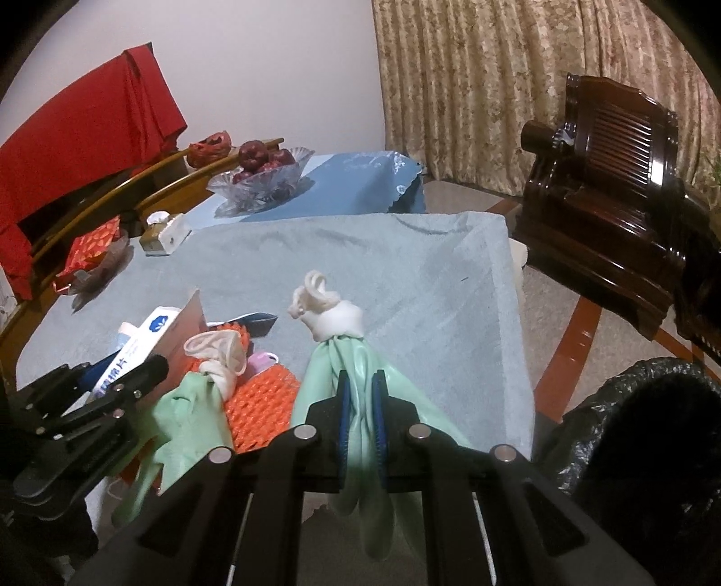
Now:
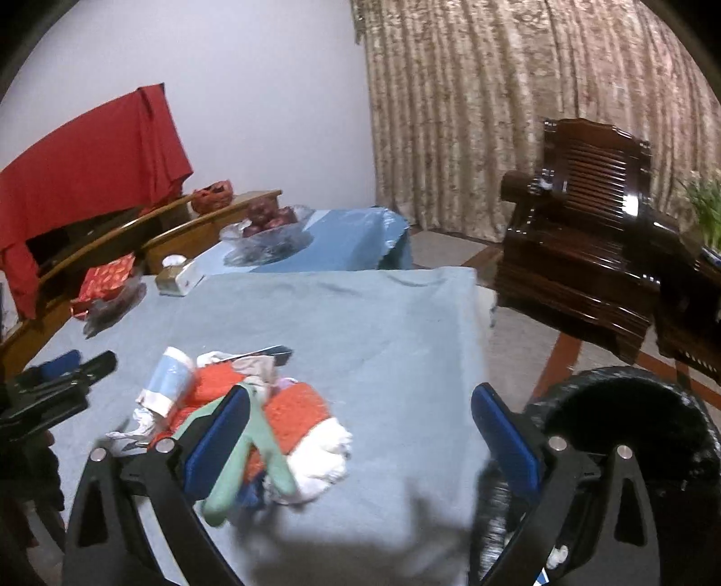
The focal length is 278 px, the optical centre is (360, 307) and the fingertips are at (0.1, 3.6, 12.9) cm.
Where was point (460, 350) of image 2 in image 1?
[497, 322]
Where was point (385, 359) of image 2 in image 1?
[395, 331]
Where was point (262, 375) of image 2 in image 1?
[222, 359]
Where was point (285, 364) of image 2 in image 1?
[266, 336]
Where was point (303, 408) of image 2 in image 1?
[277, 407]
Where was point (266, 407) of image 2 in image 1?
[228, 405]
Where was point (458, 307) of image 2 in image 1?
[490, 263]
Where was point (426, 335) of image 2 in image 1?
[448, 299]
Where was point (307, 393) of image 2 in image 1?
[285, 383]
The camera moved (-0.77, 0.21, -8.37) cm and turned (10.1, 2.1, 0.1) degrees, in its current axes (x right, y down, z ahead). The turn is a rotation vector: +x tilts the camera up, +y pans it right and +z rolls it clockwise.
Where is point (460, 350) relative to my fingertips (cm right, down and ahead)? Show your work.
Match in image 1: (497, 322)
Lens distortion: too large to triangulate
Depth ≈ 28.0 cm
Right of the camera ≈ 10.7 cm
Down from the camera ≈ 4.6 cm
Offset = (right, down, depth) − fingertips = (10.7, 4.6, 28.0) − (0.1, 3.6, 12.9) = (10.6, 1.0, 15.1) cm
Between the fingers? no
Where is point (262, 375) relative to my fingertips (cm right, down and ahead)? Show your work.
Match in image 1: (222, 359)
Lens distortion: too large to triangulate
Depth ≈ 24.2 cm
Right of the camera ≈ -9.1 cm
Down from the camera ≈ 6.3 cm
Offset = (right, down, depth) − fingertips = (-9.1, 6.3, 24.2) − (0.1, 3.6, 12.9) = (-9.2, 2.7, 11.3) cm
Between the fingers? no
